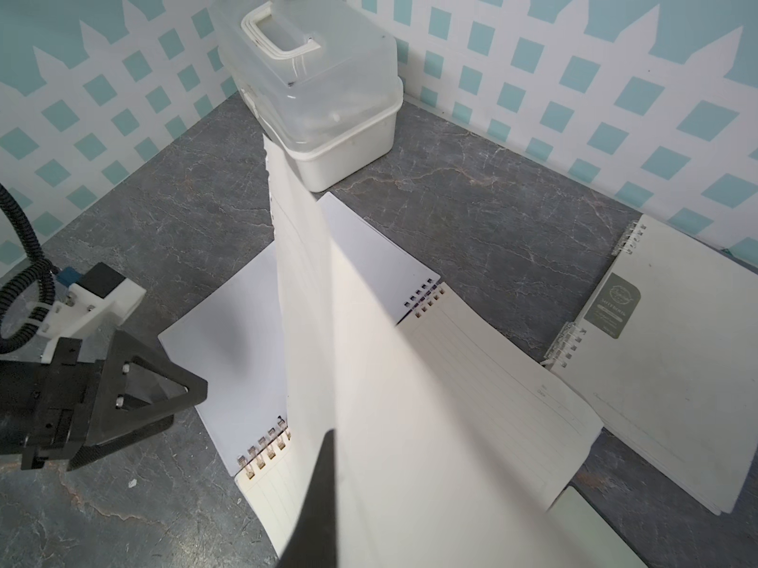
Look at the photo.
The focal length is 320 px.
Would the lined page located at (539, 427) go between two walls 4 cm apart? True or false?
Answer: False
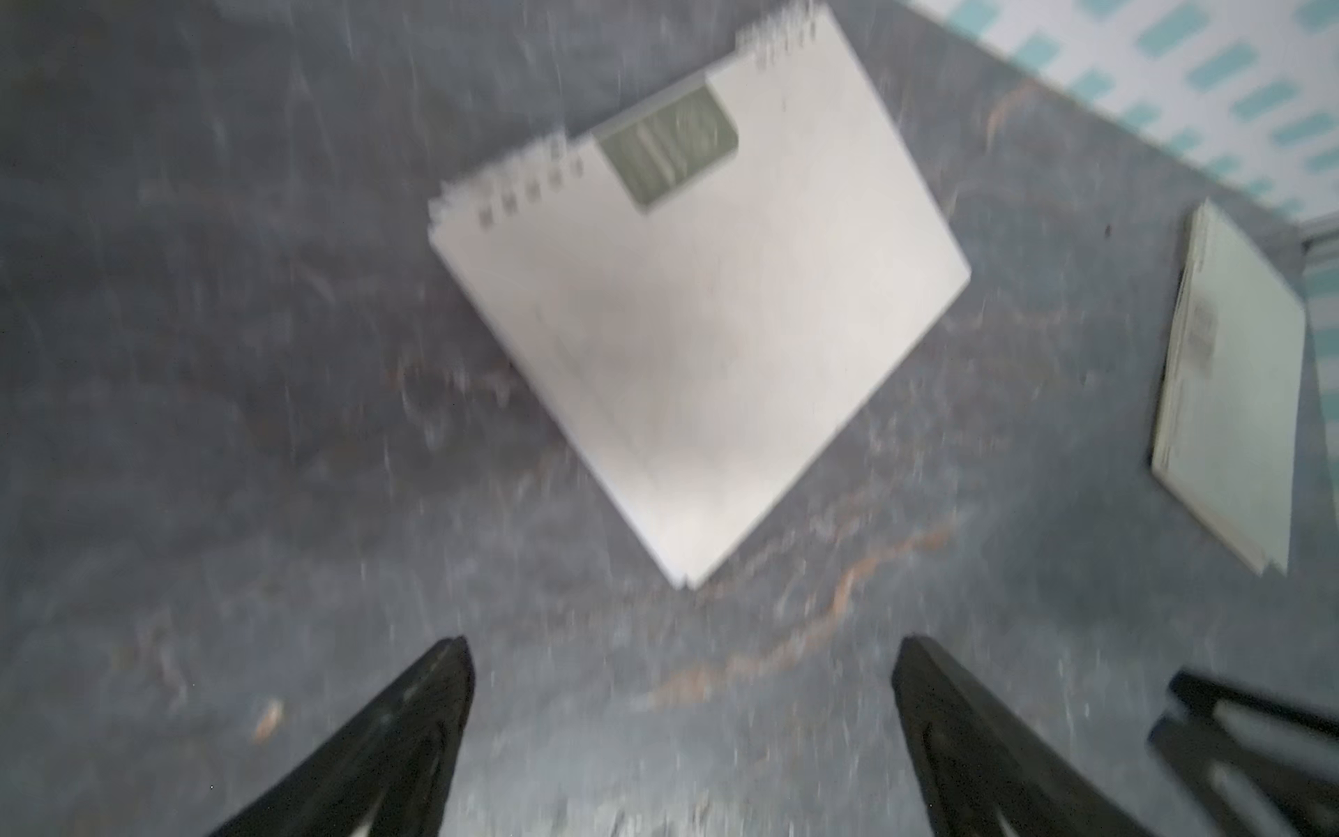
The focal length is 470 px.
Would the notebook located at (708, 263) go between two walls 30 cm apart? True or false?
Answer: True
